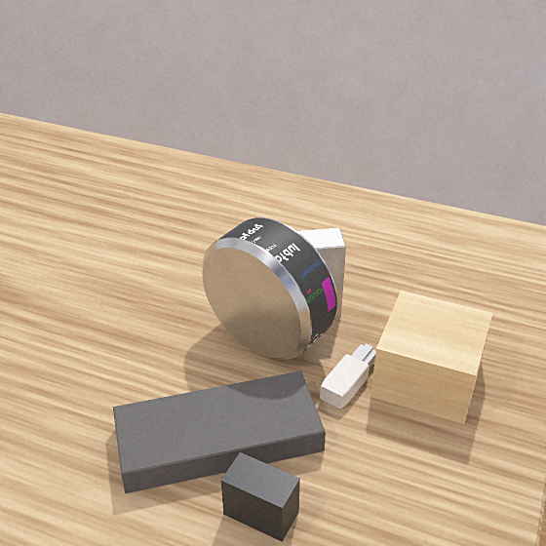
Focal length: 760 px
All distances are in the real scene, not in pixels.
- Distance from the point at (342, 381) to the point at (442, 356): 2.4 inches
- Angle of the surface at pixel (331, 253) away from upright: 0°
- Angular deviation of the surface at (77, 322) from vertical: 90°
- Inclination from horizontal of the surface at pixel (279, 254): 22°
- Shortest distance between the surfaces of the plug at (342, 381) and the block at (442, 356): 0.2 inches
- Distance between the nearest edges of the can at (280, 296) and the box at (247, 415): 0.4 inches
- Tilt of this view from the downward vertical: 51°
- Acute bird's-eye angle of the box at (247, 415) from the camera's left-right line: 14°
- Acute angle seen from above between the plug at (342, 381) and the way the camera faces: 34°
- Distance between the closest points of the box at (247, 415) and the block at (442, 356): 1.5 inches
